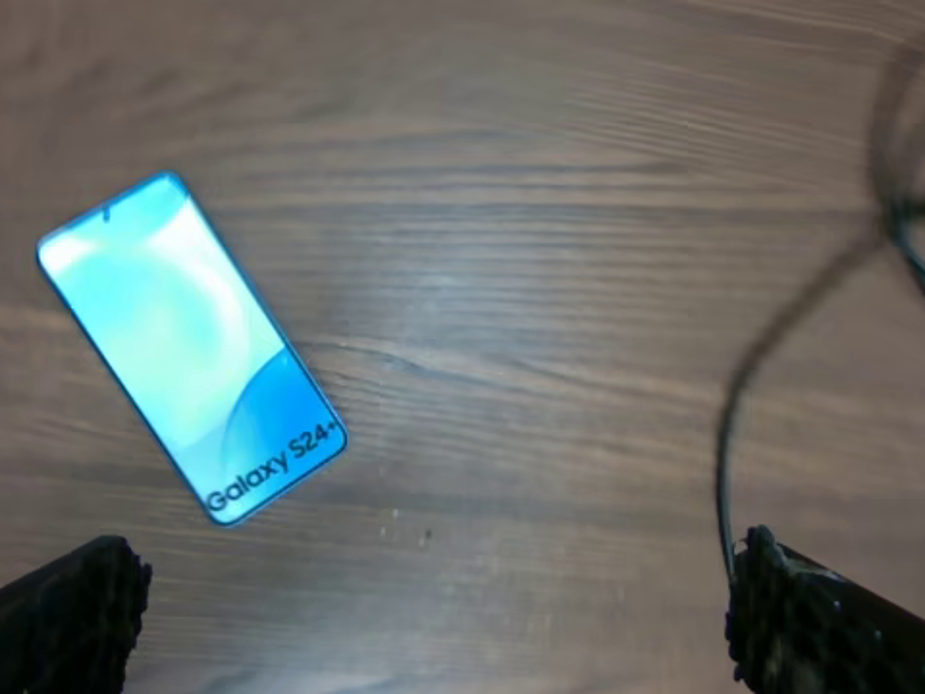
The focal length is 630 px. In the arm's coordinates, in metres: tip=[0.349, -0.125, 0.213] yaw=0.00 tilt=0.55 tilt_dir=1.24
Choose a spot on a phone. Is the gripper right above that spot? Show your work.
Phone: at (191, 371)
Spot straight below the gripper: (353, 442)
Gap right in the picture ≈ -0.076 m
Gap up in the picture ≈ 0.034 m
Picture right, in the arm's axes = (cos(yaw), sin(yaw)) = (cos(0.00), sin(0.00)) = (1.000, 0.000)
Picture up, in the arm's axes = (-sin(yaw), cos(yaw)) = (0.000, 1.000)
Move = gap right × picture right + gap up × picture up = -0.076 × (1.000, 0.000) + 0.034 × (0.000, 1.000) = (-0.076, 0.034) m
Target = tip + move = (0.349, -0.125) + (-0.076, 0.034) = (0.273, -0.091) m
Distance to move = √((-0.076)² + 0.034²) = 0.083 m
Lined up (within 0.02 m)? 0.083 ≥ 0.02, so no
